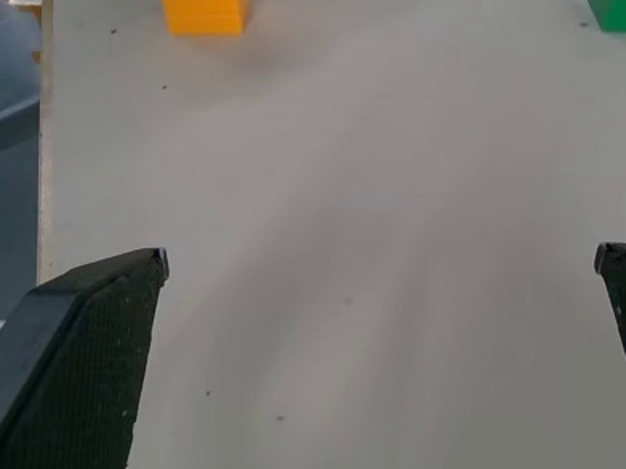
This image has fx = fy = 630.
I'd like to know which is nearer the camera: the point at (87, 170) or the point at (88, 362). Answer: I'd say the point at (88, 362).
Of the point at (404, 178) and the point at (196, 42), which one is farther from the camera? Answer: The point at (196, 42) is more distant.
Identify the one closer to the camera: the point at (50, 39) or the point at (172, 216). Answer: I'd say the point at (172, 216).
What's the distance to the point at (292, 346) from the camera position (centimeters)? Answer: Estimated at 16.0 centimetres.
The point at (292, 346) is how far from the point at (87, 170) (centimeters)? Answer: They're about 9.8 centimetres apart.
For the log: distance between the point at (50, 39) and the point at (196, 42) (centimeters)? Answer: Roughly 6.1 centimetres in a straight line.
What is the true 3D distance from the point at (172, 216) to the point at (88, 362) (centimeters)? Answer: About 12.3 centimetres.
